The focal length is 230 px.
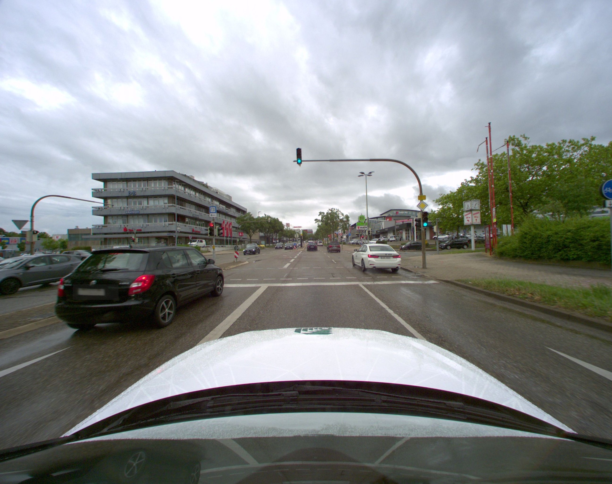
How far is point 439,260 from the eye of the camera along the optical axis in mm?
14653

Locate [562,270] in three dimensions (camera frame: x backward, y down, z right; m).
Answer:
(-8.67, 1.13, 9.57)

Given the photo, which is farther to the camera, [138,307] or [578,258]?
[578,258]

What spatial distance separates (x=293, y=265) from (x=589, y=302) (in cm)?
1204

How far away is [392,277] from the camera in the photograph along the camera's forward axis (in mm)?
9623

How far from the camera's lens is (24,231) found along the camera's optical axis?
57.3 feet

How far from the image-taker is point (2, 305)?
6.38 meters

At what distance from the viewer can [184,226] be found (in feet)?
173

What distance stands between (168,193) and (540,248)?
5699 cm

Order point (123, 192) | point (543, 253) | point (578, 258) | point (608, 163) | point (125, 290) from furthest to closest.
1. point (123, 192)
2. point (608, 163)
3. point (543, 253)
4. point (578, 258)
5. point (125, 290)

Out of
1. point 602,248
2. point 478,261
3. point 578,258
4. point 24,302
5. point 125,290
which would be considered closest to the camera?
point 125,290

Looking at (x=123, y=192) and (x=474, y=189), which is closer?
(x=474, y=189)

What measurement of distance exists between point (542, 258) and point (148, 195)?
62.0m

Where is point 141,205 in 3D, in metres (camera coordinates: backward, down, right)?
(-49.00, -7.30, -36.05)

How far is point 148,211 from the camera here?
160 feet

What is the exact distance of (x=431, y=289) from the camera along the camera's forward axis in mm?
7058

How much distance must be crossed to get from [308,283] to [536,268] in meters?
9.48

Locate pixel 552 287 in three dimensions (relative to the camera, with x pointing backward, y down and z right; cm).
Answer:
(-550, 111, 582)

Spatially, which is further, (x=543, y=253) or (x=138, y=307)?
(x=543, y=253)

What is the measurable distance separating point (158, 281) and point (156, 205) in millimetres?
54578

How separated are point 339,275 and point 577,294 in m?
6.89

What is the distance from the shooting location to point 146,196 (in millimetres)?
50294

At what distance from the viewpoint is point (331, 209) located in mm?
56776
